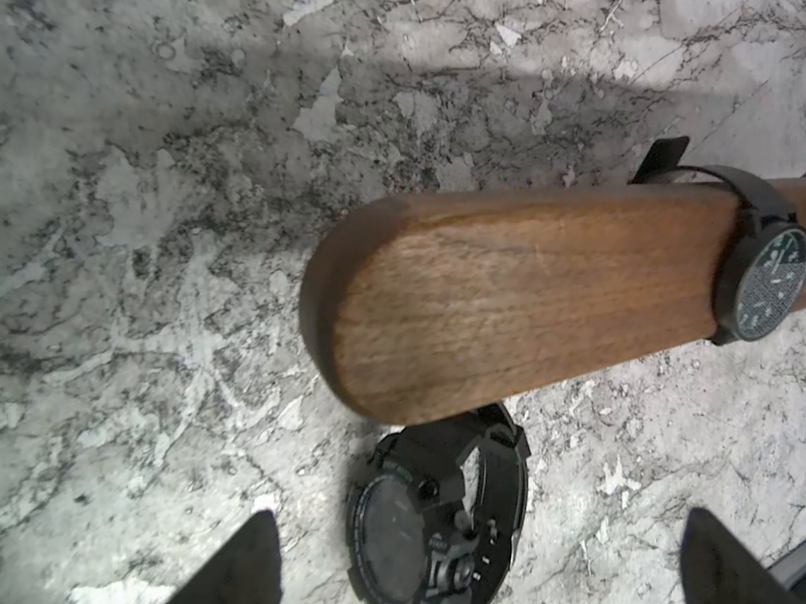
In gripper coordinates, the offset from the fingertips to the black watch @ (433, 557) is 1.1 cm to the left, 6.0 cm down and 3.5 cm forward.
